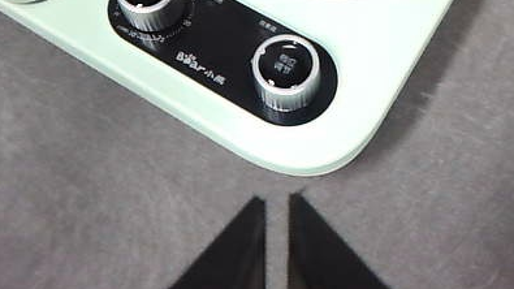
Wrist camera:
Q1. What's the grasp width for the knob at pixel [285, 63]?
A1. roughly 32 mm

